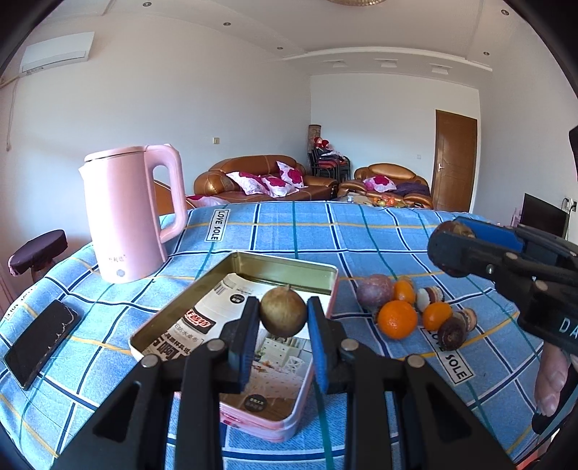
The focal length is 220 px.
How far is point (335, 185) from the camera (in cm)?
346.6
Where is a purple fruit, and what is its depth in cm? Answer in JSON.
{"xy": [376, 289], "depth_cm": 23.2}
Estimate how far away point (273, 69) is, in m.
2.879
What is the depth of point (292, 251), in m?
0.389
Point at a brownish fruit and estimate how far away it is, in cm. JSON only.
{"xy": [284, 310], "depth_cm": 10.8}
